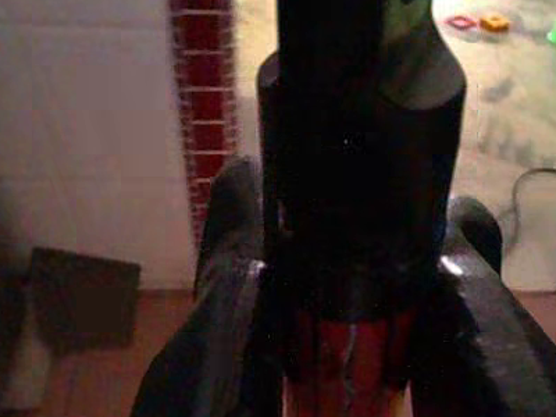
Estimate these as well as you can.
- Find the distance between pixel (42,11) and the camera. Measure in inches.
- In this image, the depth of pixel (42,11) is roughly 25.2 inches.
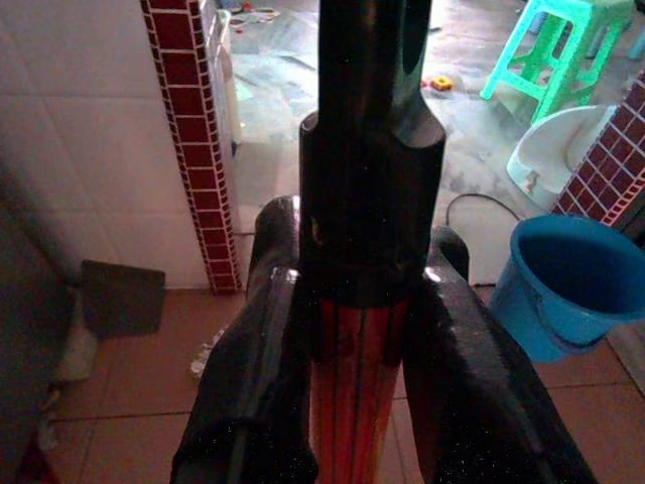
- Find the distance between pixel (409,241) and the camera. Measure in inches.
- In this image, the depth of pixel (409,241) is roughly 2.6 inches.
